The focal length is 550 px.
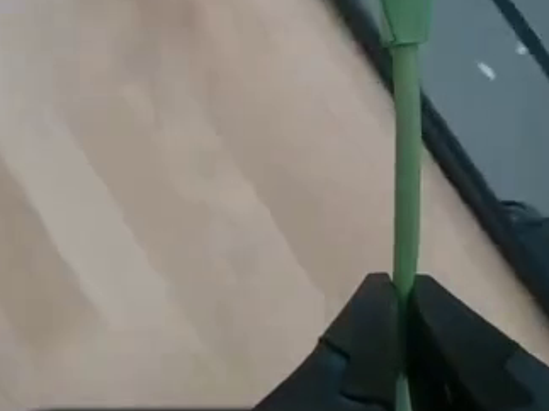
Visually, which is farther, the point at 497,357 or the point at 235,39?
the point at 235,39

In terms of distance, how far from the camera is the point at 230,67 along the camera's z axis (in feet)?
1.546

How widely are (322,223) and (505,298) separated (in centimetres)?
17.6

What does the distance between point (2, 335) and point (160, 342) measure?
0.097 metres

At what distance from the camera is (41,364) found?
380mm

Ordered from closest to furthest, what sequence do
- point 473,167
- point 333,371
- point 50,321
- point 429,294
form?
1. point 333,371
2. point 429,294
3. point 50,321
4. point 473,167

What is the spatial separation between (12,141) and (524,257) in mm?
414

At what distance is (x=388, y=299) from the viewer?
8.9 centimetres

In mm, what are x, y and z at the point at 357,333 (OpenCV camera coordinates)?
(12, 18, 76)

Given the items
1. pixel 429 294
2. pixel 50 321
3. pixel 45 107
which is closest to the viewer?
pixel 429 294

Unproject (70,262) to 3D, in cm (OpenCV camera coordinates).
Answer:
(-13.7, 3.9, 40.2)

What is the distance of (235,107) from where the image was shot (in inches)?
18.17

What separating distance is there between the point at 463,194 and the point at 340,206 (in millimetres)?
115

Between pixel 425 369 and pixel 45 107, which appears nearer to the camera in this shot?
pixel 425 369

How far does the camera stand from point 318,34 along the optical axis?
49.9cm

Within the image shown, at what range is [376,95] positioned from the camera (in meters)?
0.492

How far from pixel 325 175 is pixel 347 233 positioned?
5.2cm

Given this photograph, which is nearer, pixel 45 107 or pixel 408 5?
pixel 408 5

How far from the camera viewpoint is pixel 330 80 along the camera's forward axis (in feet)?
1.600

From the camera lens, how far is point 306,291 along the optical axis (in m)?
0.428

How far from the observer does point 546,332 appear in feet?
1.495

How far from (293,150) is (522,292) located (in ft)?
0.781

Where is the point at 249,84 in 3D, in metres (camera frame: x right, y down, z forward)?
(-0.019, -0.102, 0.470)
